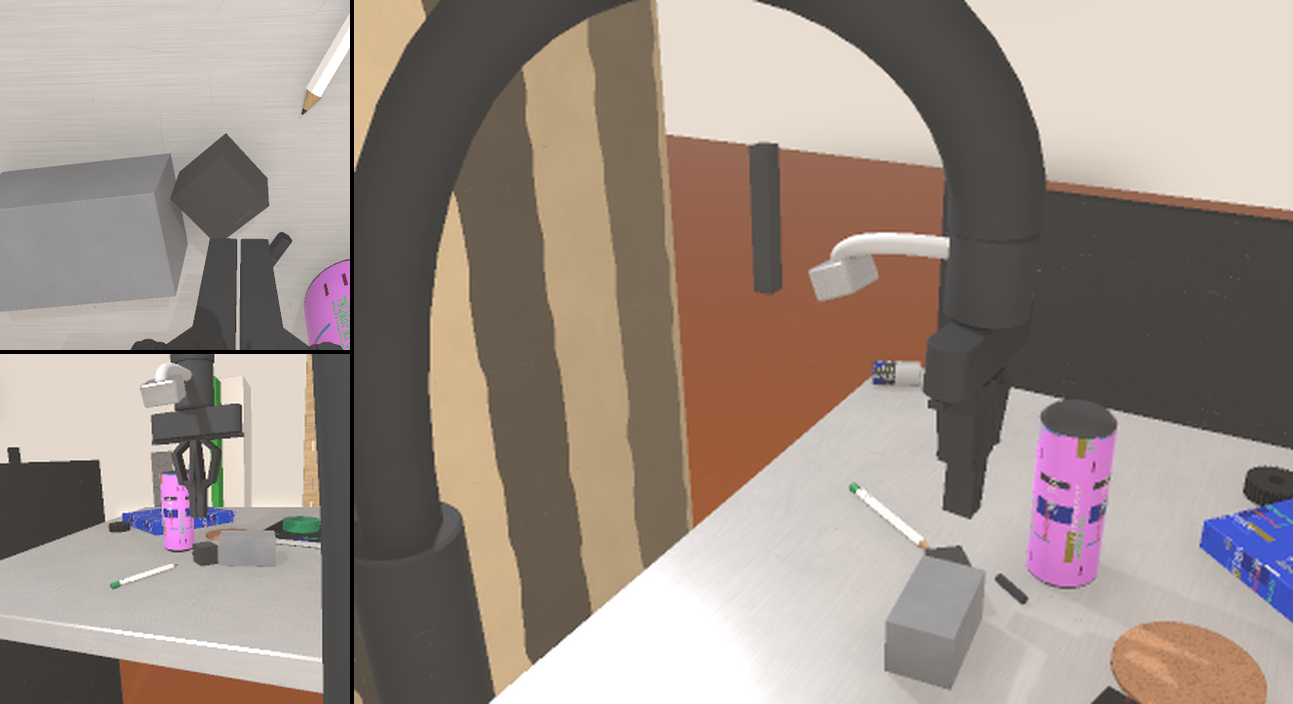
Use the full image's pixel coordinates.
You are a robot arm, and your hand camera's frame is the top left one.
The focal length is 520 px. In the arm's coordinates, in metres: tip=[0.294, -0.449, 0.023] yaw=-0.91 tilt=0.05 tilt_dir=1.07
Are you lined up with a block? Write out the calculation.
Block: pixel (77, 234)
Going straight down, the gripper lands at: (241, 211)
Gap right in the image: about -0.062 m
Gap up in the image: about -0.005 m
Image right, in the arm's axes = (cos(yaw), sin(yaw)) = (cos(-0.91), sin(-0.91)) = (0.614, -0.790)
Image up, in the arm's axes = (-sin(yaw), cos(yaw)) = (0.790, 0.614)
Move = gap right * image right + gap up * image up = -0.062 * (0.614, -0.790) + (-0.005) * (0.790, 0.614) = (-0.042, 0.046) m
Target = tip + move = (0.294, -0.449) + (-0.042, 0.046) = (0.252, -0.403) m
Distance to move = sqrt((-0.042)^2 + 0.046^2) = 0.062 m
Lined up (within 0.02 m)? 0.062 >= 0.02, so no
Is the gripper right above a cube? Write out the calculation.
Cube: pixel (221, 190)
Going straight down, the gripper lands at: (241, 211)
Gap right in the image: about -0.008 m
Gap up in the image: about 0.009 m
Image right, in the arm's axes = (cos(yaw), sin(yaw)) = (cos(-0.91), sin(-0.91)) = (0.614, -0.790)
Image up, in the arm's axes = (-sin(yaw), cos(yaw)) = (0.790, 0.614)
Move = gap right * image right + gap up * image up = -0.008 * (0.614, -0.790) + 0.009 * (0.790, 0.614) = (0.002, 0.012) m
Target = tip + move = (0.294, -0.449) + (0.002, 0.012) = (0.296, -0.437) m
Distance to move = sqrt(0.002^2 + 0.012^2) = 0.012 m
Lined up (within 0.02 m)? 0.012 < 0.02, so yes
